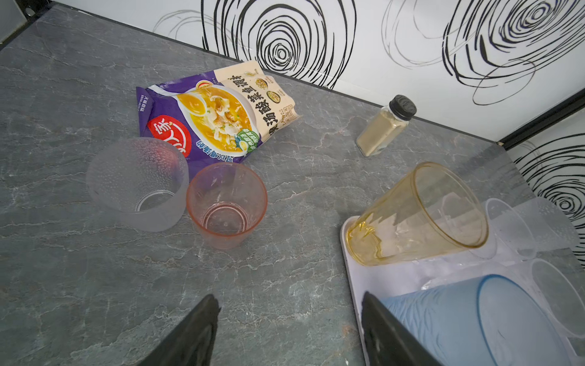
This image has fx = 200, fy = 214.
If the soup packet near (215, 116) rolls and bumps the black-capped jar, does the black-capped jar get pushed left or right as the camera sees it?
Right.
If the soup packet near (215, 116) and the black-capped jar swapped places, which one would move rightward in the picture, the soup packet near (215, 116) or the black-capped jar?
The soup packet.
